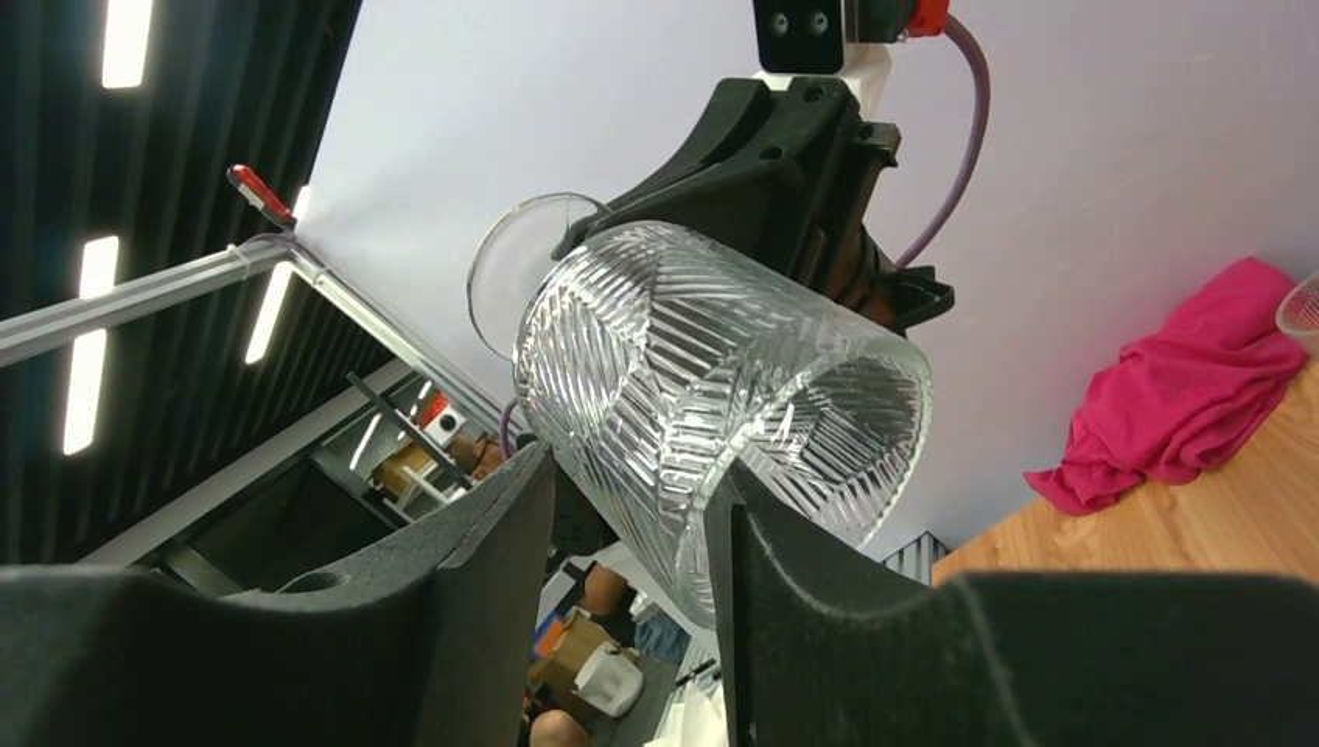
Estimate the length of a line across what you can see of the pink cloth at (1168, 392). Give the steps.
Actual size: about 12.1 cm
Edges: (1131, 344), (1222, 461)
Apparent size = sqrt((1222 - 1131)^2 + (461 - 344)^2) = 148 px
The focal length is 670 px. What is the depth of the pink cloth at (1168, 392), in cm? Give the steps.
Distance = focal length * actual size / apparent size = 670 * 12.1 / 148 = 54.8 cm
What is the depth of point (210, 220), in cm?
248.9
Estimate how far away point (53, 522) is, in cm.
302.1
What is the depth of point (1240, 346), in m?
0.55
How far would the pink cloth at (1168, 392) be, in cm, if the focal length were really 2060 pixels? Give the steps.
Distance = focal length * actual size / apparent size = 2060 * 12.1 / 148 = 168.4 cm
